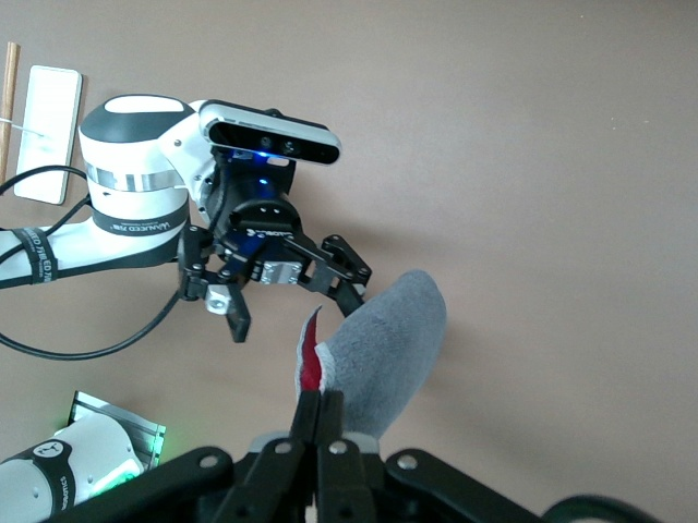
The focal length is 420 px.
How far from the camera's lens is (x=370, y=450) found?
0.126m

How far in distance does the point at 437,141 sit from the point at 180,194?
369 millimetres

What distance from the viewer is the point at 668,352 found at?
0.547 meters

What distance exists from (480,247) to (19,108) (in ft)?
2.890

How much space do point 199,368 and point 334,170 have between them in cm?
40.1

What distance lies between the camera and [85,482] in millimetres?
655

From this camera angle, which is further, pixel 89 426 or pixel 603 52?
pixel 89 426

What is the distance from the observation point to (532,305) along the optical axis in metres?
0.586

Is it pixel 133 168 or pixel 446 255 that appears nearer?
pixel 133 168

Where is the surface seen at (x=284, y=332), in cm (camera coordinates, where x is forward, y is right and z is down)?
(67.4, -10.8, 11.1)

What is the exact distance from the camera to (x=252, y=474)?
0.105 m

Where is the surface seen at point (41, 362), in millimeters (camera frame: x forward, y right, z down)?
(792, -587, 188)

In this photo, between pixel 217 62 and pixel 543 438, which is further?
pixel 217 62

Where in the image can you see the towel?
(376, 354)

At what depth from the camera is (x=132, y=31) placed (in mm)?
735

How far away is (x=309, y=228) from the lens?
662mm

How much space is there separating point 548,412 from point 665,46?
0.509 metres

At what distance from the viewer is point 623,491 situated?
1.843 ft
